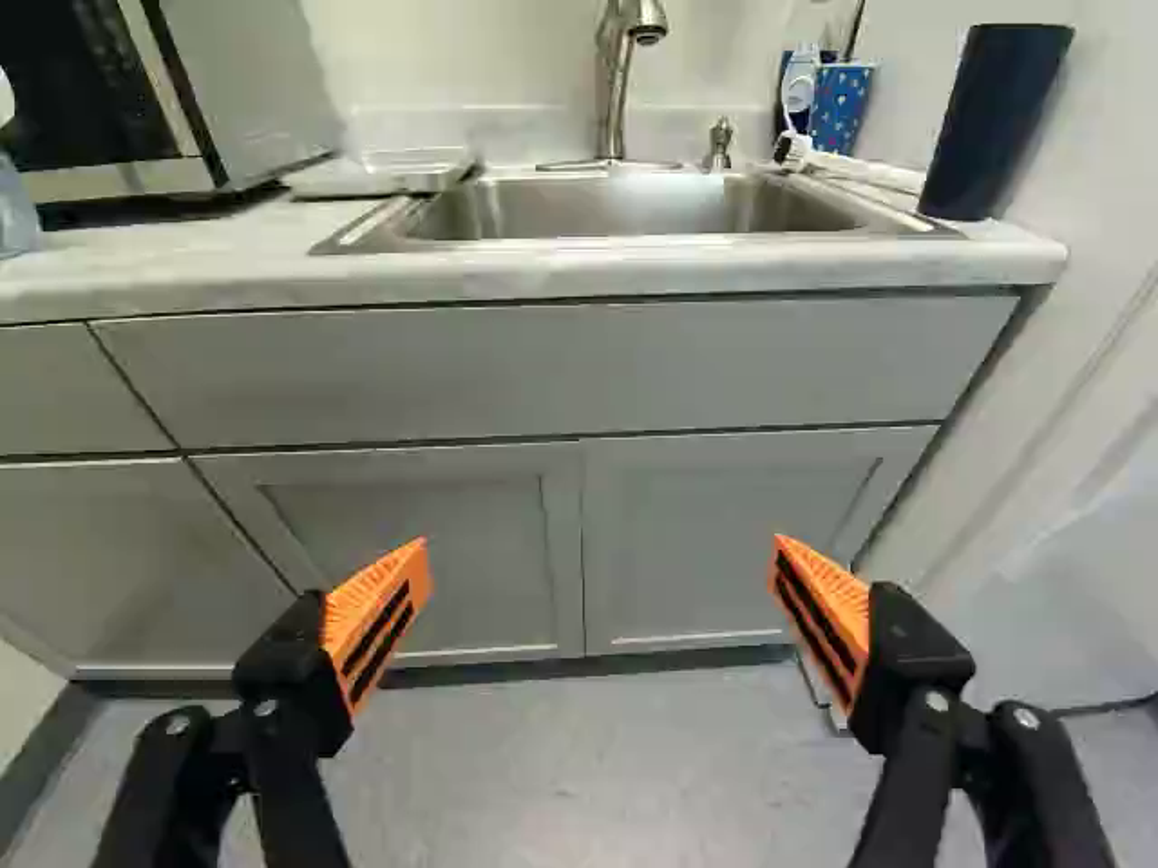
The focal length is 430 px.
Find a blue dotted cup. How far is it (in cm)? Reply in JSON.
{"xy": [842, 82], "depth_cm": 65.3}
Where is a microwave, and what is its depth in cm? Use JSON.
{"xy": [147, 98], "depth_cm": 43.4}
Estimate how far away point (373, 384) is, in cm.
44.5
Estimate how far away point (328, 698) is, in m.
0.116
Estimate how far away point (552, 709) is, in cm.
87.9
